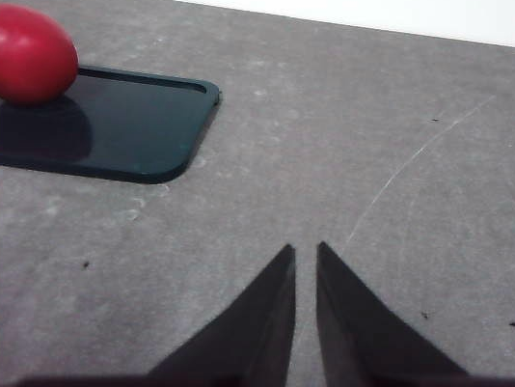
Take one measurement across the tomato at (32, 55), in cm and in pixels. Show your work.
Real span: about 7.7 cm
Edge pixels: (32, 9), (32, 103)
Apparent span = 103 - 9 = 94 px
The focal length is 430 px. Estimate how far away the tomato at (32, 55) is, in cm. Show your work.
Distance from the camera = focal length * real span / apparent span = 430 * 7.7 / 94 = 35.2 cm
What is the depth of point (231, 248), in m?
0.274
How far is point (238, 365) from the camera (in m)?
0.069
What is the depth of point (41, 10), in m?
0.571
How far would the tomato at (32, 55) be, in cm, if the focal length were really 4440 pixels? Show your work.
Distance from the camera = focal length * real span / apparent span = 4440 * 7.7 / 94 = 363.7 cm
